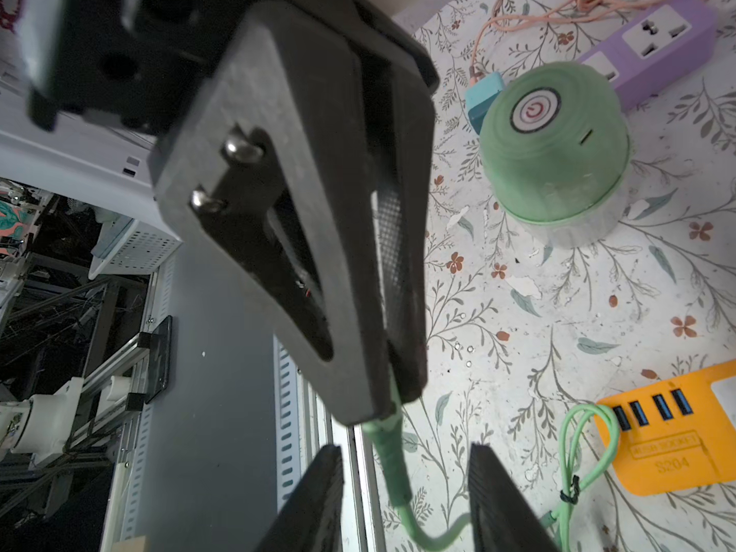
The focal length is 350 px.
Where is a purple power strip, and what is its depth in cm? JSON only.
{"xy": [661, 48], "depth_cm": 25.8}
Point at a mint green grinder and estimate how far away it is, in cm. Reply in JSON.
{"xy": [554, 131], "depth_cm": 19.3}
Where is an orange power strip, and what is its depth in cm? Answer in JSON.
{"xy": [698, 423], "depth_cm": 18.4}
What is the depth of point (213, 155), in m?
0.078
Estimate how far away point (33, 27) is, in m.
0.064
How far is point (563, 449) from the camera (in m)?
0.235
